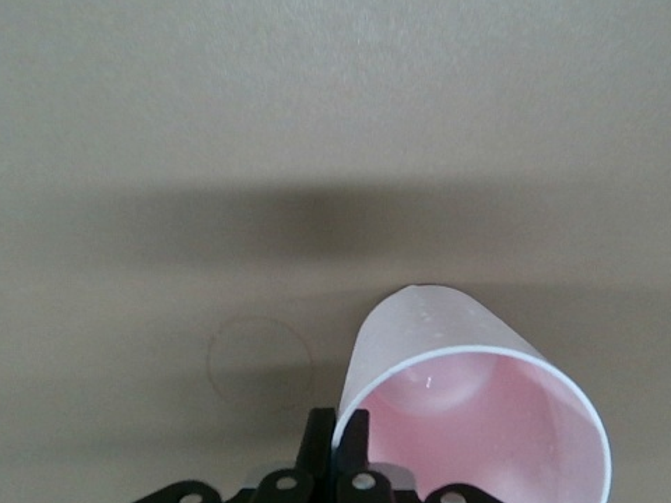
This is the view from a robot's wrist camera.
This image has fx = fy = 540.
- What's the camera's distance to the cup at 480,422 (centimeters)? Reply in plain English.
- Close to 21 cm.
- Let me know the depth of the point at 73,338. Give it in centimeters. Reply in plain English.
- I'd estimate 22 cm.
- what is distance of the point at 452,282 to the camera
Give it in centimeters. Reply in plain English.
- The point at 452,282 sits about 21 cm away.
- How far from the camera would you say the point at 649,313 is (centimeters)? Reply in plain English.
- 21 cm.
- Tell me the distance between the cup at 480,422 and the point at 144,242. Give it in centimeters. Reply in plain English.
- 15 cm
